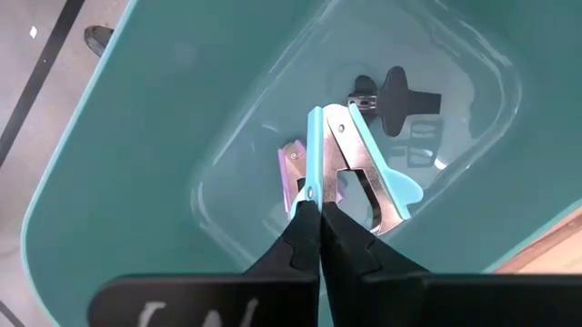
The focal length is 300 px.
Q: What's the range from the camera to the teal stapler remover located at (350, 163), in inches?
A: 4.9 in from the camera.
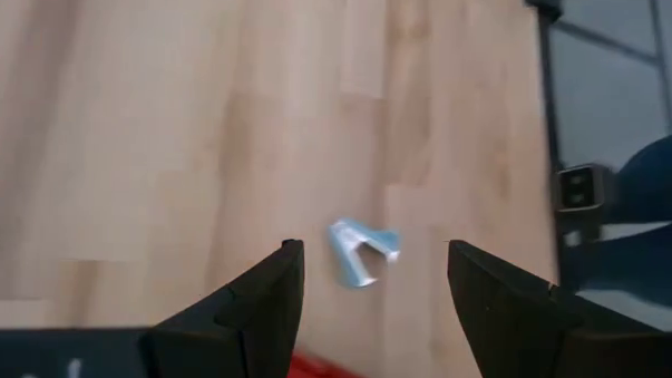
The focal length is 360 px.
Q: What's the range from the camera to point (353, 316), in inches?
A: 11.3 in from the camera.
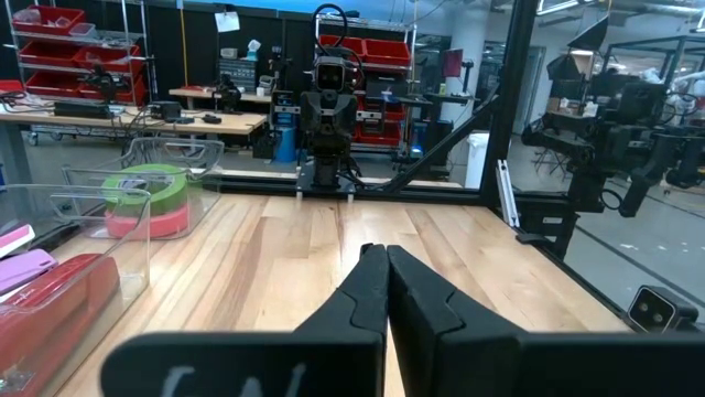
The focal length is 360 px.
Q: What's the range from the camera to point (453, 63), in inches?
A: 166.0 in from the camera.
